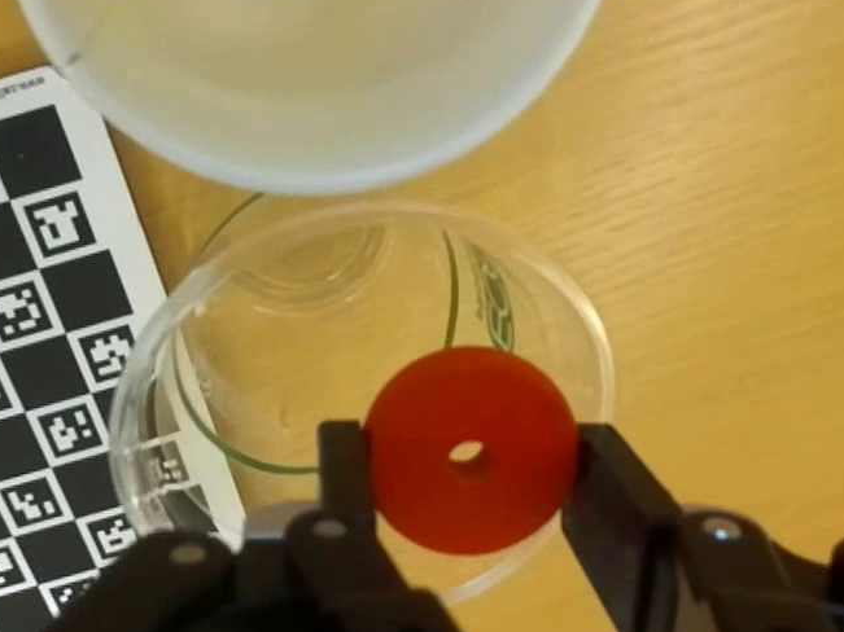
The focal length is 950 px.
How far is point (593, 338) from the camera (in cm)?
29.6
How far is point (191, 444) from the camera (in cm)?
28.6
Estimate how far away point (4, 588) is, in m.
0.301
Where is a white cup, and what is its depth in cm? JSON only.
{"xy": [319, 83], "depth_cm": 18.0}
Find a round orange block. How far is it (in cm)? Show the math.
Position in the image: (475, 508)
Edge pixels: (464, 346), (484, 553)
Size in pixels = sqrt((484 - 464)**2 + (553 - 346)**2) = 208 px
Physical size ~ 3.7 cm
Distance from the camera = focal length * physical size / size in pixels = 950 * 3.7 / 208 = 16.9 cm
